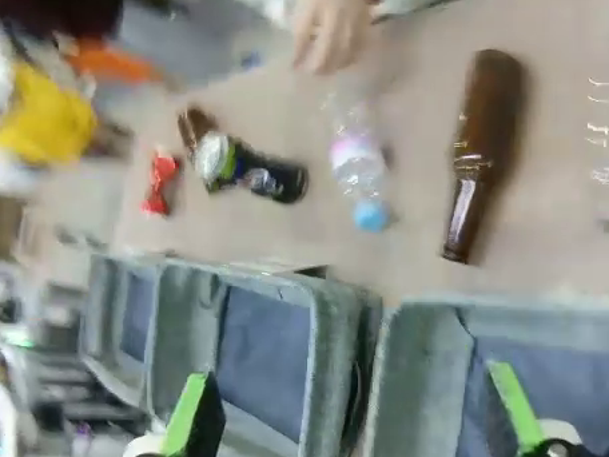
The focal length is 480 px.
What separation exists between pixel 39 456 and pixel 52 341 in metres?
0.59

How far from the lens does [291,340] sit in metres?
0.56

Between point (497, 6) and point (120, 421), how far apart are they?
2.48 meters

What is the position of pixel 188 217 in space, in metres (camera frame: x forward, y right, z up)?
(0.806, -0.195, 0.020)

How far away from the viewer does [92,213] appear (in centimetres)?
248.8

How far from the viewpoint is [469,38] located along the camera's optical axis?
467mm

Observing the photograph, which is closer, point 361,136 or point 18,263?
point 361,136

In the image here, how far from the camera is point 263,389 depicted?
1.903 feet

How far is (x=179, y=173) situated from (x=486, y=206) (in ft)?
1.99

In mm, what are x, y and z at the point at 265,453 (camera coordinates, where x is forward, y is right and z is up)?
(516, -48, -257)

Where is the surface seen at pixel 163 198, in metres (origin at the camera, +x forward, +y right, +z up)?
(0.845, -0.252, 0.055)

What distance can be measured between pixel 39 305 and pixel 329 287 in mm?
2083

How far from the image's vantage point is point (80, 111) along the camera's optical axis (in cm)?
235.4

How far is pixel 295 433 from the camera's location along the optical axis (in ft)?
1.74

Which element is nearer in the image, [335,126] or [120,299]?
[335,126]

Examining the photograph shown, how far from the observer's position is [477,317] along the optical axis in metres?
0.39

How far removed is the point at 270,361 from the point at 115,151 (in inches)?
91.35

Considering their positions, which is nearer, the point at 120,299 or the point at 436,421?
the point at 436,421

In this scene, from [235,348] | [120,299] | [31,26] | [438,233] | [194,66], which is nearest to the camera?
[438,233]

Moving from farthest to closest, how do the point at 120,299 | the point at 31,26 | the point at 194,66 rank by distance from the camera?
the point at 194,66
the point at 31,26
the point at 120,299

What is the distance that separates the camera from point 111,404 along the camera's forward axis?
89.70 inches

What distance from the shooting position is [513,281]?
0.39 metres

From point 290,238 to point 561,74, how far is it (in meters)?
0.37
